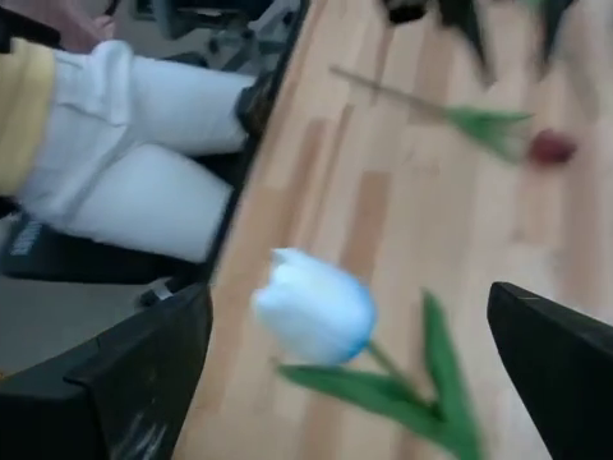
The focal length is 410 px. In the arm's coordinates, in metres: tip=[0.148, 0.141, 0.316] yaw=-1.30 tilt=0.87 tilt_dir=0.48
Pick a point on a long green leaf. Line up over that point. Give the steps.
Long green leaf: pixel (439, 346)
Going straight down, the gripper lands at: (407, 409)
Gap right in the picture ≈ 0.036 m
Gap up in the picture ≈ 0.056 m
Picture right, in the arm's axes = (cos(yaw), sin(yaw)) = (cos(-1.30), sin(-1.30)) = (0.267, -0.964)
Picture up, in the arm's axes = (-sin(yaw), cos(yaw)) = (0.964, 0.267)
Move = gap right × picture right + gap up × picture up = 0.036 × (0.267, -0.964) + 0.056 × (0.964, 0.267) = (0.064, -0.020) m
Target = tip + move = (0.148, 0.141) + (0.064, -0.020) = (0.212, 0.121) m
Length of the move = √(0.064² + (-0.020)²) = 0.067 m
Lined up to begin with (within 0.02 m)? 0.067 ≥ 0.02, so no
